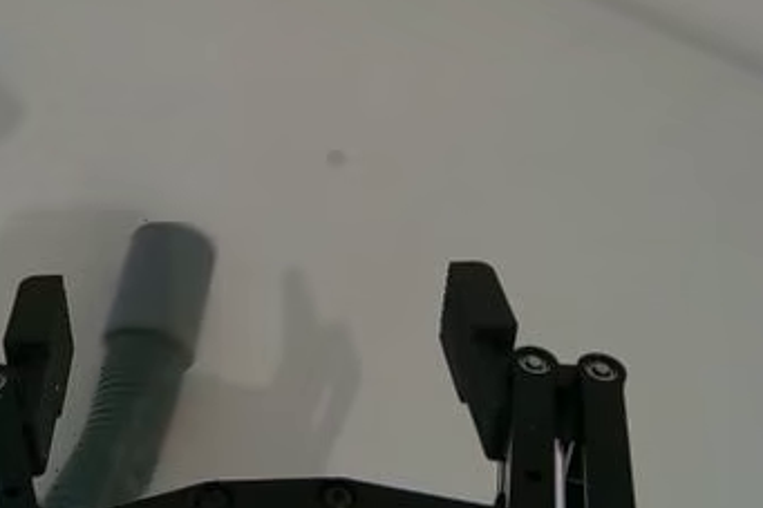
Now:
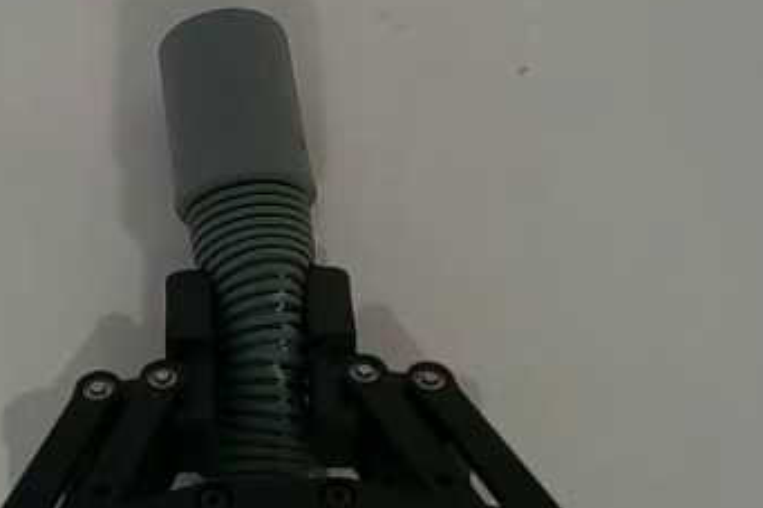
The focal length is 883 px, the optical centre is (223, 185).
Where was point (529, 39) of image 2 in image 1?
[296, 251]
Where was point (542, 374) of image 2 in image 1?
hidden
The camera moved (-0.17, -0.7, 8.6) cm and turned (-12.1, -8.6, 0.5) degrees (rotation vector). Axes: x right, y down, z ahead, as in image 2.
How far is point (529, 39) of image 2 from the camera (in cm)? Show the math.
Same point in image 1: (296, 251)
Lens distortion: small
Corrected for the turn = (296, 251) rotated by (12.1, 8.6, -0.5) degrees = (433, 61)
Disparity in x = 433 - 529 = -96 px
Pixels from centre = 433 - 223 = 210 px
Depth = (focal length · move right - pixels from centre · move ahead) / disparity = (883 · (-0.17) - 210 · 8.6) / (-96) = (-150.11 - 1806) / (-96) = -1956.11 / (-96) = 20.4 cm
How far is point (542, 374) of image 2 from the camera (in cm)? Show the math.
Same point in image 1: hidden, so can't triangulate
Depth by eye ≈ 17.9 cm
